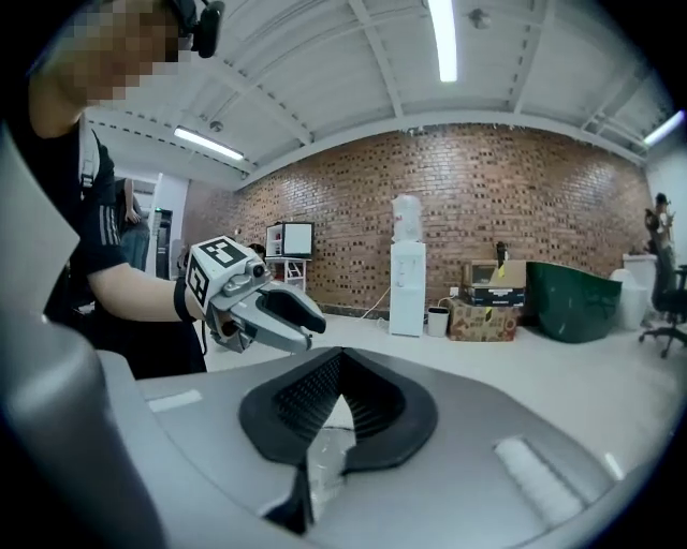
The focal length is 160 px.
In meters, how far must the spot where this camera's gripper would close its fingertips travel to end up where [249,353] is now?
1.290

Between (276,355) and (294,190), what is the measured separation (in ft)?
7.570

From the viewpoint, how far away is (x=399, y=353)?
1.076 metres

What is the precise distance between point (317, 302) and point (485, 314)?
76.34 inches

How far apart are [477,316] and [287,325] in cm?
152.4

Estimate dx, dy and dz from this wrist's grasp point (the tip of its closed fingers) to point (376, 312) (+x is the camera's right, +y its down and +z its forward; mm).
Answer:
(393, 463, 1756)

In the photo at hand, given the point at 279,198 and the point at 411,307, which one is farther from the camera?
the point at 279,198

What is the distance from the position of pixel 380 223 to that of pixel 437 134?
1377 mm

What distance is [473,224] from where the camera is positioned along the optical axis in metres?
1.395

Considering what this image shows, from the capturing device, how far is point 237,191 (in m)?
3.007

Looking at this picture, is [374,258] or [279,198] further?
[279,198]

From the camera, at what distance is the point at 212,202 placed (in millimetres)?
3230

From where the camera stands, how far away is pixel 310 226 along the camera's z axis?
2033mm

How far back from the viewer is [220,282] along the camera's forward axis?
166mm

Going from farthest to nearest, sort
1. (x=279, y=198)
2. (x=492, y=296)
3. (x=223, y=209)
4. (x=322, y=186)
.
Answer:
(x=223, y=209) > (x=279, y=198) > (x=322, y=186) > (x=492, y=296)

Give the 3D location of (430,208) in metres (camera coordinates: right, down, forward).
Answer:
(0.949, -0.660, 1.579)

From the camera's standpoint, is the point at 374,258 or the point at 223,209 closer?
the point at 374,258

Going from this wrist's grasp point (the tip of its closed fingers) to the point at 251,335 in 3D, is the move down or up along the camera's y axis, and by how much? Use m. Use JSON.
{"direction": "down", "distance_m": 0.026}

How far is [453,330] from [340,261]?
57.45 inches

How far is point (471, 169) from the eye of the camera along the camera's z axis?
135.4 cm

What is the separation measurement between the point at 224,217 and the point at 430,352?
436.5 centimetres

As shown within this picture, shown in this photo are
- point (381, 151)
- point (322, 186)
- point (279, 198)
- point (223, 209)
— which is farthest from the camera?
point (223, 209)

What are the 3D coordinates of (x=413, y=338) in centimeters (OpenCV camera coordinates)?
(62.0, 61.3, 130.3)

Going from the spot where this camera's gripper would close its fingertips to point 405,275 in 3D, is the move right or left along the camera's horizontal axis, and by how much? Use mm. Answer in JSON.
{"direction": "right", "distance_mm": 543}

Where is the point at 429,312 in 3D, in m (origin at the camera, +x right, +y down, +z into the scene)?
(0.779, 0.394, 1.338)

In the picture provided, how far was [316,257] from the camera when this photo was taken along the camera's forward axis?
222.0cm

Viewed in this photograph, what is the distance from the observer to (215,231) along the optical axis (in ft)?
10.821
